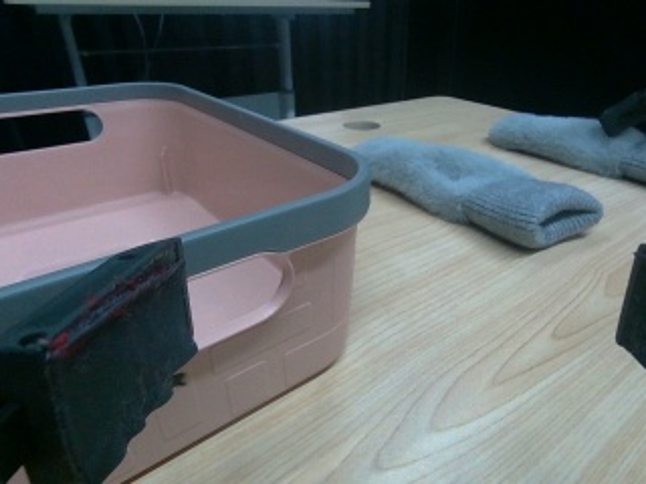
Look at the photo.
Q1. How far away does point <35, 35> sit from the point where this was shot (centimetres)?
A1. 144

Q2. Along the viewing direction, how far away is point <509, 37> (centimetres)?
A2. 112

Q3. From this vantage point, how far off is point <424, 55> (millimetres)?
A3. 1546

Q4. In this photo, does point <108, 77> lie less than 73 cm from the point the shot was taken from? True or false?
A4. False

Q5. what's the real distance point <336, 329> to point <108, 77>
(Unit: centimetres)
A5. 178

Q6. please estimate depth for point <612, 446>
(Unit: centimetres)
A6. 16

